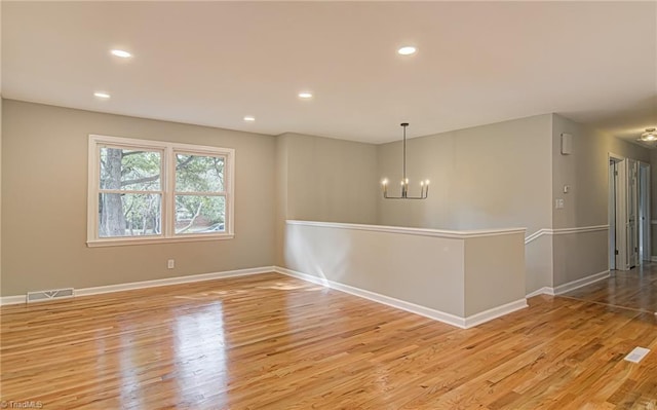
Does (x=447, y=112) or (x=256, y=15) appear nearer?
(x=256, y=15)

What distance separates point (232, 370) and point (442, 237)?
2406mm

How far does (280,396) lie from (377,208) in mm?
5729

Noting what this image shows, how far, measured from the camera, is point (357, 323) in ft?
12.5

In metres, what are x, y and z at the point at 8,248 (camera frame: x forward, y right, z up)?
(4.41, -3.90, -0.53)

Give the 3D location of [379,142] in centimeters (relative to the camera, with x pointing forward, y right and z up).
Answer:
(746, 105, 129)

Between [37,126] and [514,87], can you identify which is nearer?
[514,87]

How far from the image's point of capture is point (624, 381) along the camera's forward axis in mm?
2562

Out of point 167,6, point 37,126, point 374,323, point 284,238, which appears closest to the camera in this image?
point 167,6

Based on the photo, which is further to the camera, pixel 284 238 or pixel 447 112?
pixel 284 238

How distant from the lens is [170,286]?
17.9ft

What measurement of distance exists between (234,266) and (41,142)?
320 cm

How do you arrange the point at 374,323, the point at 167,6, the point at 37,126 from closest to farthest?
the point at 167,6 < the point at 374,323 < the point at 37,126

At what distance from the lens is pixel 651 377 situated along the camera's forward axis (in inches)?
103

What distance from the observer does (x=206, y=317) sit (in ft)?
13.1

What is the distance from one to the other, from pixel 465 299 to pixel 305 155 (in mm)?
3877

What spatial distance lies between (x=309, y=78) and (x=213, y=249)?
355 centimetres

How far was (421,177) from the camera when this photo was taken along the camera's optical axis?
6.86m

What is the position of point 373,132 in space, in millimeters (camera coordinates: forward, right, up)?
(6414, 792, 1293)

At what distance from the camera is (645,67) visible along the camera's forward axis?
329 centimetres

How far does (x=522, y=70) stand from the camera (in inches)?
133

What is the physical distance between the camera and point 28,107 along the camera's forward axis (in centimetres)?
453

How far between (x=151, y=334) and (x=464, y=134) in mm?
5326
